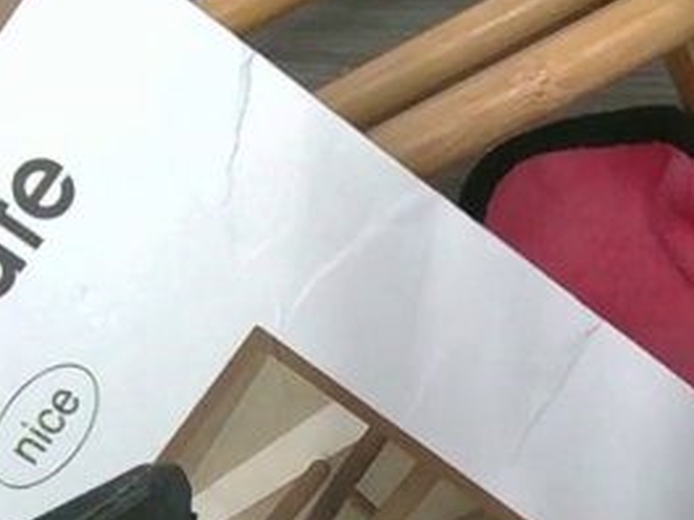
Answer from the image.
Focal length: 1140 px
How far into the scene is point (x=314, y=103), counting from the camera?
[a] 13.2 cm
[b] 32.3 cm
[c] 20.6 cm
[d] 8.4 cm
[c] 20.6 cm
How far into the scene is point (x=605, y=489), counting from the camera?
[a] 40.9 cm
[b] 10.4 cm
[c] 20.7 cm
[c] 20.7 cm
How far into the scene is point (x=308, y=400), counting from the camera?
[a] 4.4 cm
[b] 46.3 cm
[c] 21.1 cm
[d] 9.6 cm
[c] 21.1 cm
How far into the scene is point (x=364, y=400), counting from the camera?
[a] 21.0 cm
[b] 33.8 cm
[a] 21.0 cm
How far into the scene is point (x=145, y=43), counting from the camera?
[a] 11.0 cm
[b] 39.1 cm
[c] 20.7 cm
[c] 20.7 cm
